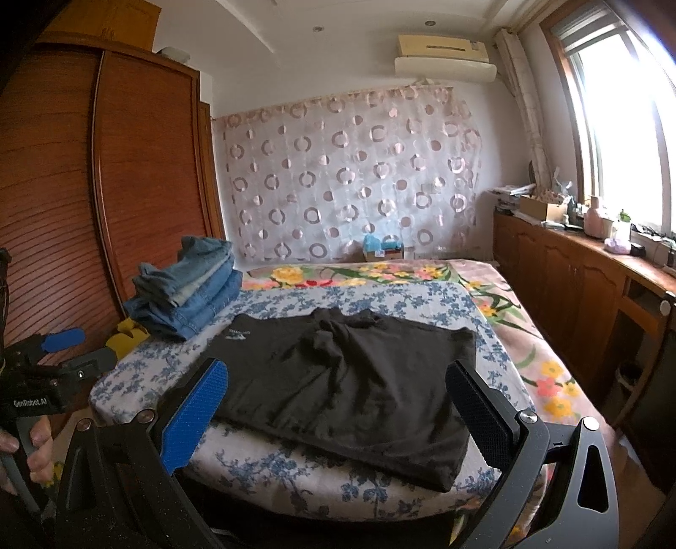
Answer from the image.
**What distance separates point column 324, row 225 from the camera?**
The distance between the lens and point column 324, row 225 is 213.4 centimetres.

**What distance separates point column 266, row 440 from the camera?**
The distance between the lens and point column 266, row 440 is 15.4 centimetres.

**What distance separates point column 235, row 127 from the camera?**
The distance between the lens and point column 235, row 127 is 197.7 centimetres.

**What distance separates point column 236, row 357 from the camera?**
The distance between the lens and point column 236, row 357 is 25.0 centimetres.

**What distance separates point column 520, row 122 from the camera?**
The distance between the lens and point column 520, row 122 is 142.8 centimetres.

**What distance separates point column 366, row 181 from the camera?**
The distance between the lens and point column 366, row 181 is 195.2 centimetres.

